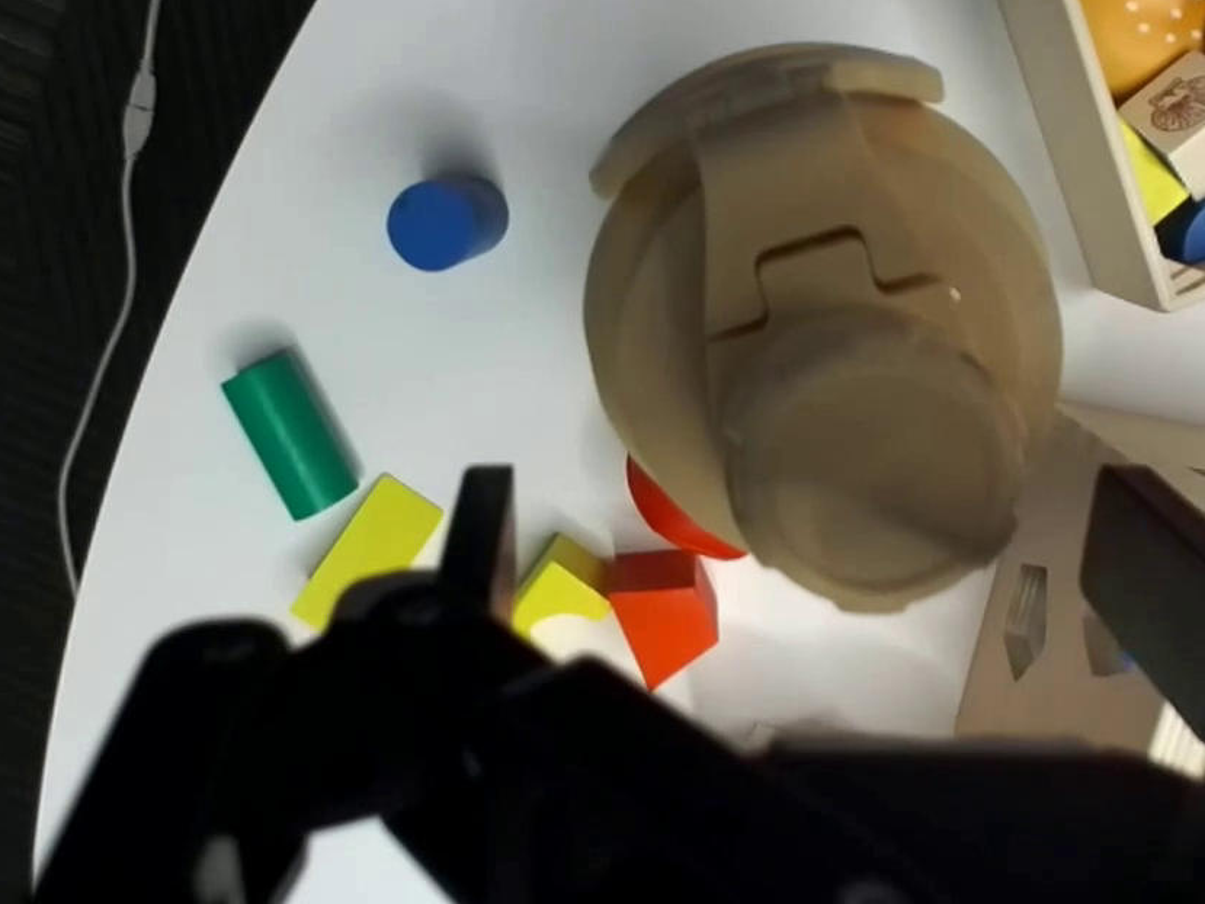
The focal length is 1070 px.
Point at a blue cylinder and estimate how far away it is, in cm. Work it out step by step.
Location: (442, 221)
Endpoints: (429, 178), (465, 260)
Apparent span = √((465 - 429)² + (260 - 178)²) = 90 px
Physical span ≈ 2.9 cm
Distance from the camera = focal length · physical span / apparent span = 1070 · 2.9 / 90 = 34.5 cm
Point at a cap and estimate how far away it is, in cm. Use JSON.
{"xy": [872, 459], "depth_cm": 14.2}
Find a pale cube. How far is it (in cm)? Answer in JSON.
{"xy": [1204, 122], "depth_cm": 33.8}
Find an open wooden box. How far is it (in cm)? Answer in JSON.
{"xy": [1087, 98], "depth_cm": 32.9}
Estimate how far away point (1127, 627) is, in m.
0.147
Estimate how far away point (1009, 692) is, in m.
0.383
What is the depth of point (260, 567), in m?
0.444
